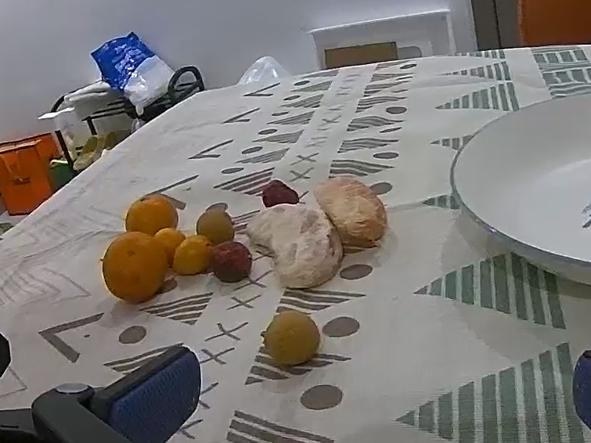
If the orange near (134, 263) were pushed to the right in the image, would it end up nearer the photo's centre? yes
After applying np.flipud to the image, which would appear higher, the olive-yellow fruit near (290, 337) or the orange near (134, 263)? the olive-yellow fruit
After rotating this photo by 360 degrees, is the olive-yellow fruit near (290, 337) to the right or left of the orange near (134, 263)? right
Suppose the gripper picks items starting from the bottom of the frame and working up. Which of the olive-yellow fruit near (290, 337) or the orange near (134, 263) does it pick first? the olive-yellow fruit
